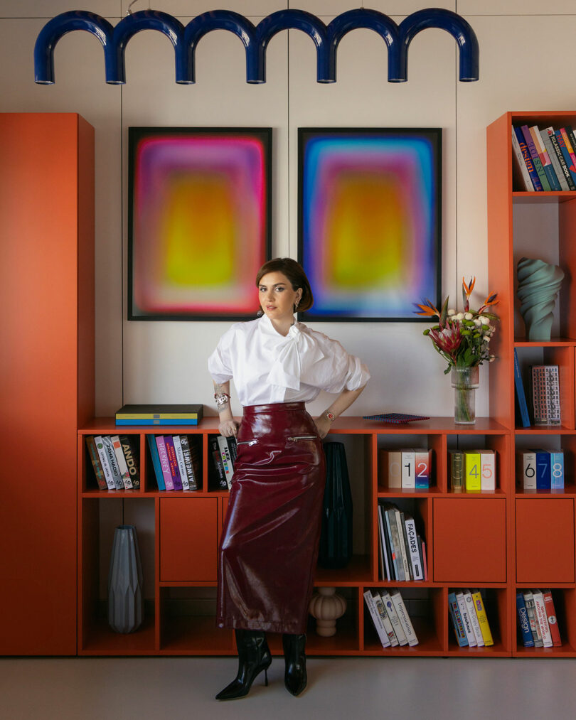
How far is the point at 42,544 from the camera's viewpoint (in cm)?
354

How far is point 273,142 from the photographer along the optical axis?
3.85 meters

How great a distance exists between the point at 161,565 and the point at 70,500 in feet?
1.75

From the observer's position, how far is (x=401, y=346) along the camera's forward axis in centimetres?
389

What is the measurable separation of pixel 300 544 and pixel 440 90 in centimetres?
238

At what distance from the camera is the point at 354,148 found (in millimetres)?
3814

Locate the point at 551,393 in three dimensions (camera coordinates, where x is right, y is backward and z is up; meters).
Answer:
(1.28, -3.62, -0.16)

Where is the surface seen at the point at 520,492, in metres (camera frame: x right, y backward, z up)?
(1.11, -3.56, -0.63)

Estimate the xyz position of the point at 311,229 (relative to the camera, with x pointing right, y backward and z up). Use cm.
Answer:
(12, -383, 67)

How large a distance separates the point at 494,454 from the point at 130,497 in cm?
175

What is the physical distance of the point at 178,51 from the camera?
166 centimetres

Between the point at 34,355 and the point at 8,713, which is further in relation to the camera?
the point at 34,355

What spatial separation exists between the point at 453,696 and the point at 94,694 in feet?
4.97

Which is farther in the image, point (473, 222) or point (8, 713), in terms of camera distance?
point (473, 222)

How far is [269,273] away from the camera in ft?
10.6

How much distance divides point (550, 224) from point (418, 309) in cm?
81

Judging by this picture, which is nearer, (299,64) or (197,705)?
(197,705)

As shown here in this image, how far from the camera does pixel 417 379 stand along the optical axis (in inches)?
154

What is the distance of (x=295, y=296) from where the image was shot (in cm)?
328

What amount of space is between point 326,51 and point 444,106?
93.2 inches

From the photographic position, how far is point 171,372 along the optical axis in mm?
3920
